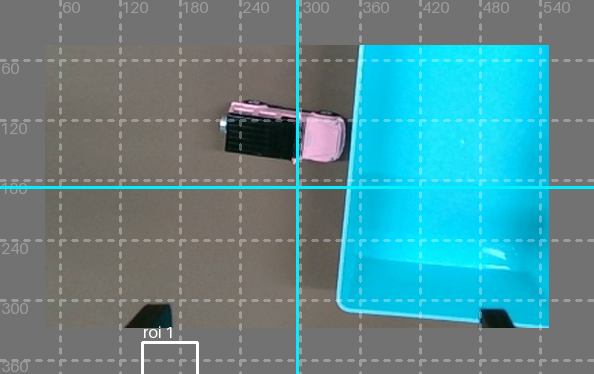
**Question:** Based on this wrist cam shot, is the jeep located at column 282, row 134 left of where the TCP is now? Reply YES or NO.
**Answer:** YES

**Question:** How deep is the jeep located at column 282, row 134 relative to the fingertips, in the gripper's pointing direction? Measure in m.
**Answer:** 0.361 m

